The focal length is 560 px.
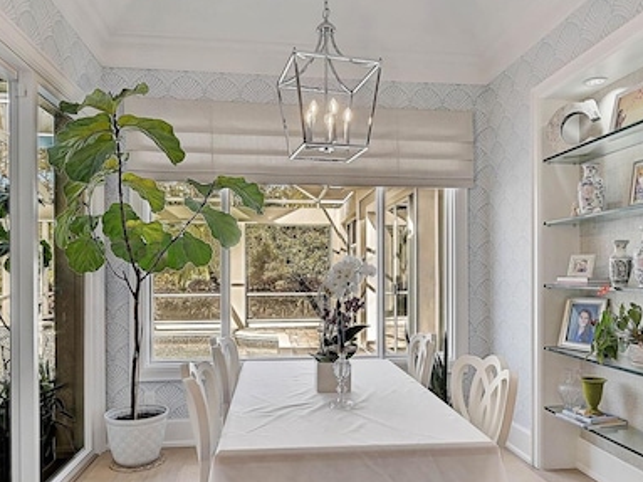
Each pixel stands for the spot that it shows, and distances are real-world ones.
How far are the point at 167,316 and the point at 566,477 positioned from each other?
9.36 ft

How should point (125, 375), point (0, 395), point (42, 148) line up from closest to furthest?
point (0, 395)
point (42, 148)
point (125, 375)

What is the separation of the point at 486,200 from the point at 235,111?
194cm

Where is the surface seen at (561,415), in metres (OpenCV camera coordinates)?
(1.37, 1.00, 3.11)

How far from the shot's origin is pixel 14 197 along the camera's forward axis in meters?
2.75

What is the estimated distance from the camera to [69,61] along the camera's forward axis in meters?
3.33

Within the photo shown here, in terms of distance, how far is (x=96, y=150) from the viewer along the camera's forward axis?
115 inches

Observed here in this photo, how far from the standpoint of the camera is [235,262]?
166 inches

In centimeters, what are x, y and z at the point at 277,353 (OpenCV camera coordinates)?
(-34, 88, 435)

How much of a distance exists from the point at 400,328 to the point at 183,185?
1987mm

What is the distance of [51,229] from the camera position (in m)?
3.18

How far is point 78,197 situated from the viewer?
323 cm

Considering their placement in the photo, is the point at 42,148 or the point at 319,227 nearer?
the point at 42,148

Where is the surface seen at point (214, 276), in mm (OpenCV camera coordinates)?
(-789, 267, 4172)

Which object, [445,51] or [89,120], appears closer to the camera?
[89,120]

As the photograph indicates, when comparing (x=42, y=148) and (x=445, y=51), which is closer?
(x=42, y=148)

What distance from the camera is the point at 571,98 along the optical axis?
11.2 feet

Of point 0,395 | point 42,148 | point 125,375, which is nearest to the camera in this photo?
point 0,395

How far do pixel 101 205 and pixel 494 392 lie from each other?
9.24 feet

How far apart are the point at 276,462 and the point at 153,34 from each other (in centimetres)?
317

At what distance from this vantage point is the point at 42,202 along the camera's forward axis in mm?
3066

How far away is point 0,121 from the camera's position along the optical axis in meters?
2.70

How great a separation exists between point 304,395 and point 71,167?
1.63 meters
